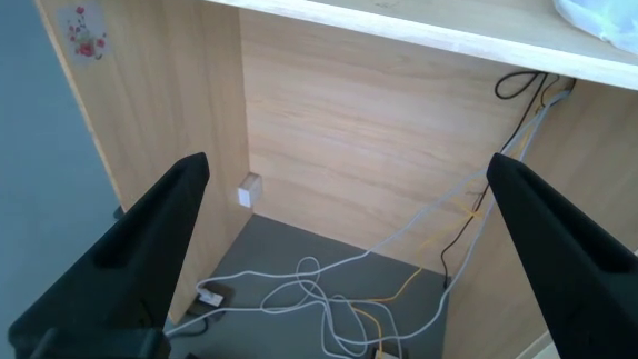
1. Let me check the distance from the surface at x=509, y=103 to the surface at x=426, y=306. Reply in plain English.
roughly 25.8 in
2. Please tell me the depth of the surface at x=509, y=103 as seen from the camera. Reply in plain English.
Approximately 31.8 in.
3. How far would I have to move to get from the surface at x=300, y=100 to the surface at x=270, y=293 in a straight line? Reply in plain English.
Just about 23.8 in.
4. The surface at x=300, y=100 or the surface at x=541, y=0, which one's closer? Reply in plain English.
The surface at x=541, y=0.
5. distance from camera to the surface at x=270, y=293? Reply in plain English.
The camera is 45.7 in from the surface at x=270, y=293.
